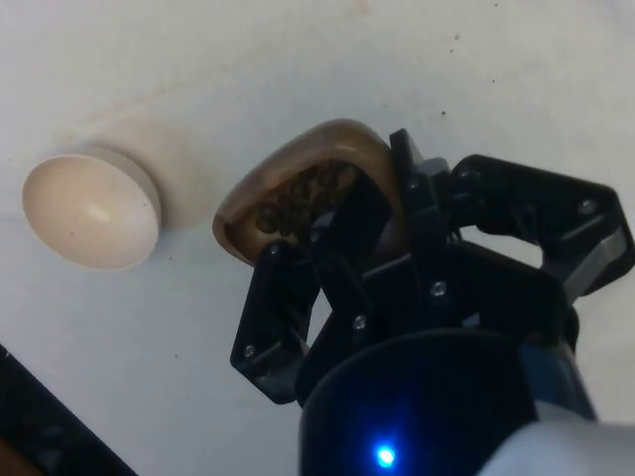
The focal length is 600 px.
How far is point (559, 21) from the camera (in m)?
0.443
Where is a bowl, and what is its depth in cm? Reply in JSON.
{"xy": [91, 203], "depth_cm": 56.5}
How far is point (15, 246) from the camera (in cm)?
62.0
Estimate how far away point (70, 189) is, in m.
0.553
